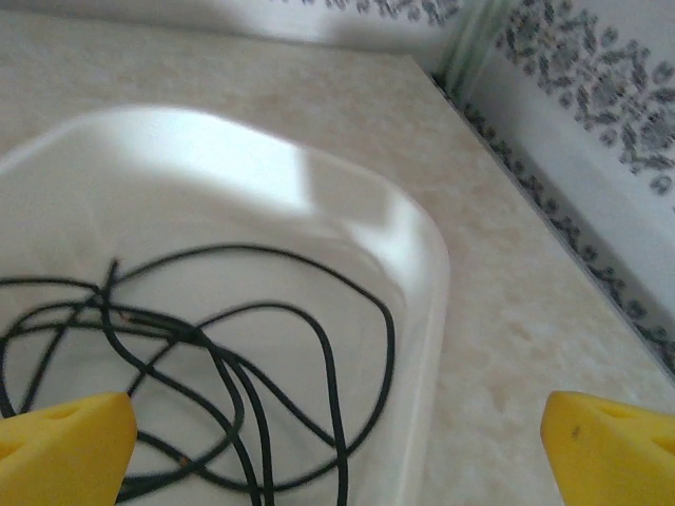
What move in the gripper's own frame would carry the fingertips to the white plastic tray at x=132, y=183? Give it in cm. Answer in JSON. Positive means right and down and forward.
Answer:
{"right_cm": -10.0, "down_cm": -1.7, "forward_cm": 12.8}
